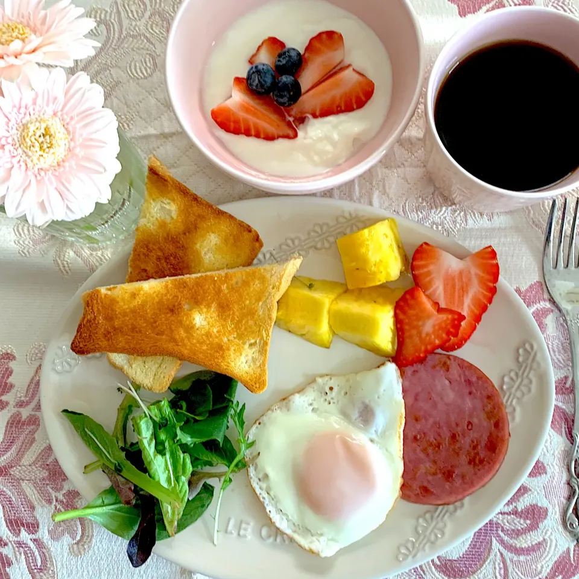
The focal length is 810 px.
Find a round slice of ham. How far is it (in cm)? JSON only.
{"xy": [450, 430], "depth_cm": 42.2}
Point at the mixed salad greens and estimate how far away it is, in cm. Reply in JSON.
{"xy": [163, 461], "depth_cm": 39.4}
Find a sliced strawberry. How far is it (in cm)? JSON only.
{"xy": [458, 284], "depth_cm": 41.4}
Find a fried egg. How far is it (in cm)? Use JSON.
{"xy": [330, 458], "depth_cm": 42.2}
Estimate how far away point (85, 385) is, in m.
0.424
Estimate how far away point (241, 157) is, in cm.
38.4
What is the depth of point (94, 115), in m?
0.327
